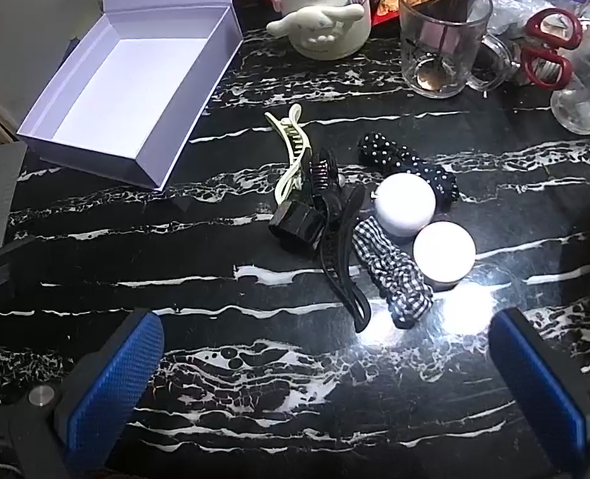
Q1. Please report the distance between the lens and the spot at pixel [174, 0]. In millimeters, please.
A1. 409 millimeters

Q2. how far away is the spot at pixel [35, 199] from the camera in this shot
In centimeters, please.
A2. 41.8 centimeters

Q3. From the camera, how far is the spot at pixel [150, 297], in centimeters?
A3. 34.4 centimeters

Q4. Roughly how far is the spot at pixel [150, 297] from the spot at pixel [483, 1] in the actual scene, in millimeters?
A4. 423 millimeters

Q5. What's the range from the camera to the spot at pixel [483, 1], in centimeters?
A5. 28.7 centimeters

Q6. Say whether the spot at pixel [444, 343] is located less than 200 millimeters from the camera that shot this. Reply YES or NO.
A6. NO

